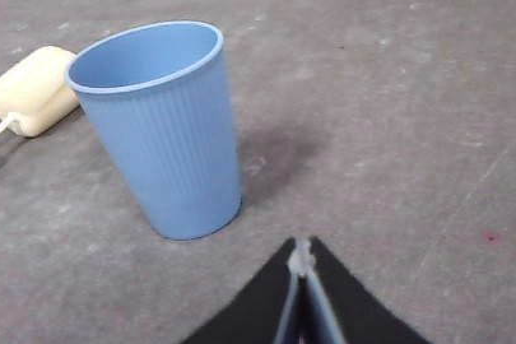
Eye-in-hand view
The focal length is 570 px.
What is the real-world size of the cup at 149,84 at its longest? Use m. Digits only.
0.118
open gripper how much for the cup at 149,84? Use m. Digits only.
0.068
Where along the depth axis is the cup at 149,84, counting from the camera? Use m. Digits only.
0.254
